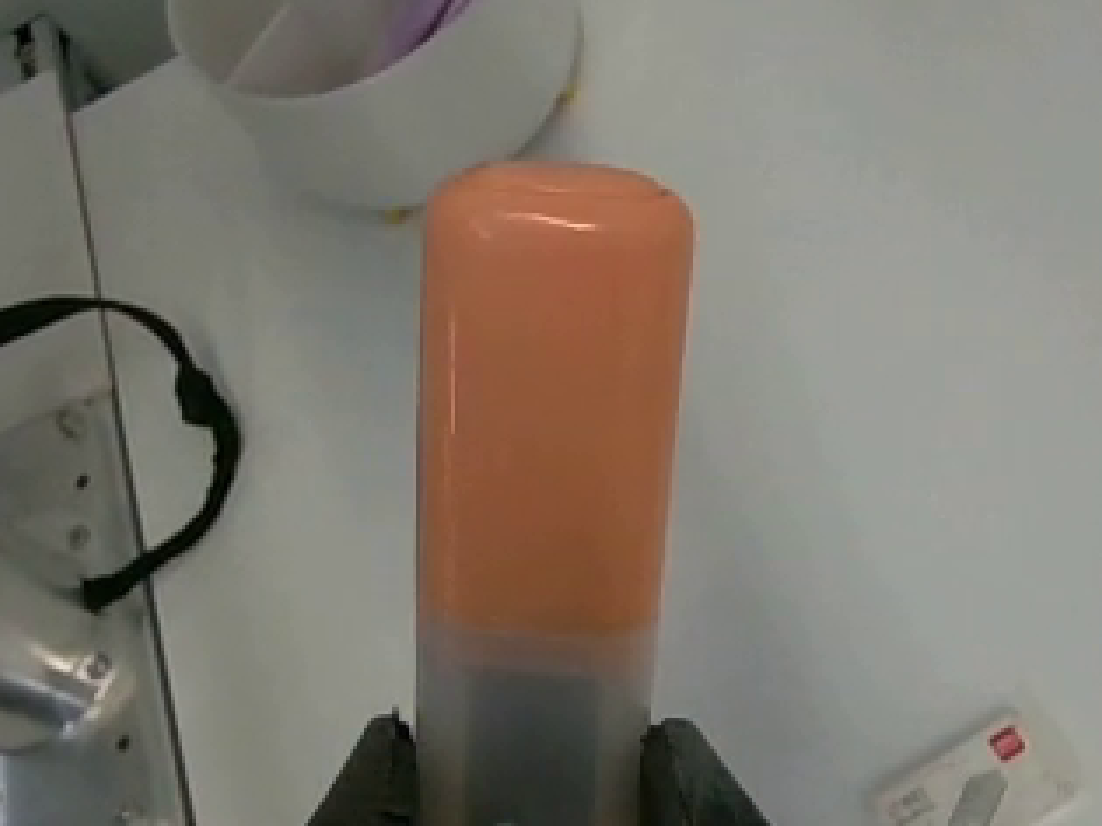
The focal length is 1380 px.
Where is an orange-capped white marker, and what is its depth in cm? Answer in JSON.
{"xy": [557, 267], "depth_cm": 11.7}
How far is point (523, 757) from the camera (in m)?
0.14
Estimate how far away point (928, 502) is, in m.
0.46
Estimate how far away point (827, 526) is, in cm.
47.2
